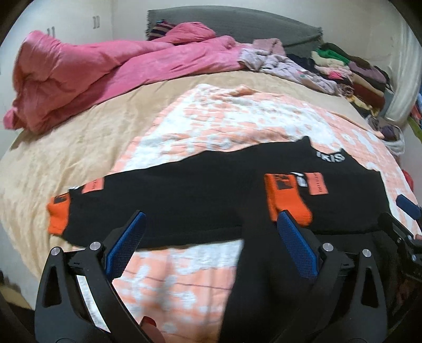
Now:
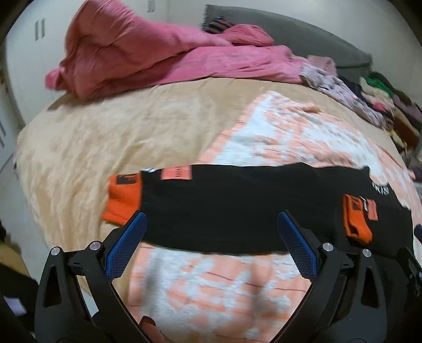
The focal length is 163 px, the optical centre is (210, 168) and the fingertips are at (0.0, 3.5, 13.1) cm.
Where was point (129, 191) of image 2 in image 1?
[61, 207]
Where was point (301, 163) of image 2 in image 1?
[206, 151]
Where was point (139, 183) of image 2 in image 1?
[68, 200]
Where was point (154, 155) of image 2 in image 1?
[82, 174]
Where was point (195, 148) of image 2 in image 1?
[111, 160]
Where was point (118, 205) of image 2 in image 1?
[55, 219]
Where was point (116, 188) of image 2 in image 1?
[53, 206]
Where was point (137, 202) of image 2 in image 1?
[66, 215]
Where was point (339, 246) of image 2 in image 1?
[259, 236]
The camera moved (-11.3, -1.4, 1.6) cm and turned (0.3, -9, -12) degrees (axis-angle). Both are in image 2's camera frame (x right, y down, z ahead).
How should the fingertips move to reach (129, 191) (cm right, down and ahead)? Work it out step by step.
Match in image 1: (61, 207)
Lens distortion: too large to triangulate
Estimated depth ≈ 19.3 cm
Right of the camera ≈ -10.7 cm
Down from the camera ≈ 3.1 cm
Offset = (right, down, depth) − fingertips = (-10.7, 3.1, 19.3) − (0.0, 3.5, 13.1) = (-10.7, -0.4, 6.2) cm
Between the fingers? no
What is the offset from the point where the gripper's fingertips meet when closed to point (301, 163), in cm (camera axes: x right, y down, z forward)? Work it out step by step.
Match in image 1: (206, 151)
Lens distortion: too large to triangulate
Estimated depth ≈ 24.9 cm
Right of the camera ≈ 15.6 cm
Down from the camera ≈ -0.8 cm
Offset = (right, down, depth) − fingertips = (15.6, -0.8, 24.9) − (0.0, 3.5, 13.1) = (15.6, -4.3, 11.8) cm
Between the fingers? no
